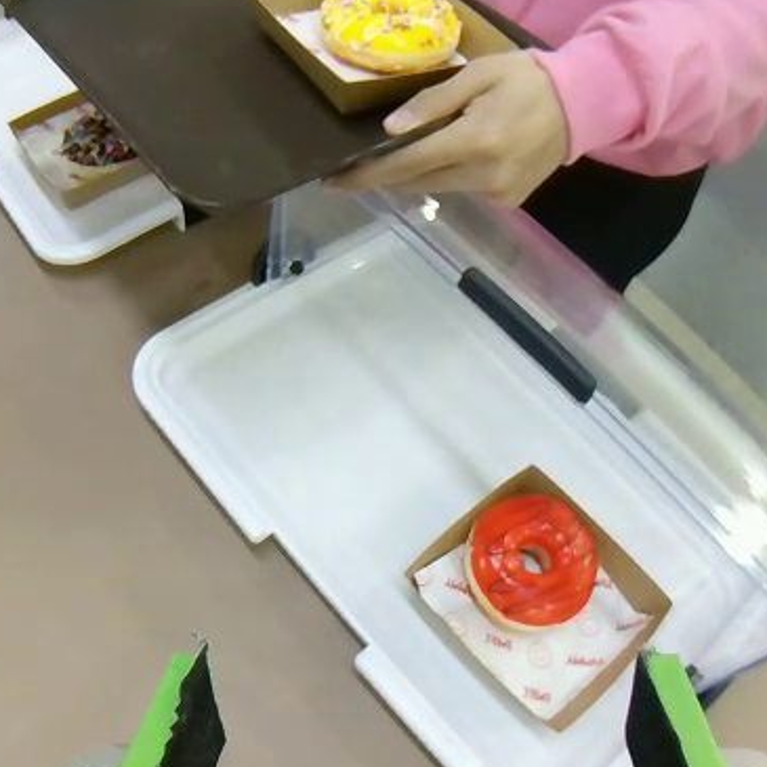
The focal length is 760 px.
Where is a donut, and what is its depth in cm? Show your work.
Position in the image: (541, 528)
Opposite edges: (520, 497), (542, 628)
Apparent span = sqrt((542 - 520)^2 + (628 - 497)^2) = 133 px
True span: about 9.0 cm
Depth = focal length * true span / apparent span = 760 * 9.0 / 133 = 51.4 cm
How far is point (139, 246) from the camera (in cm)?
61.2
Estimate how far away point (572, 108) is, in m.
0.40
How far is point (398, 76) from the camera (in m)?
0.41
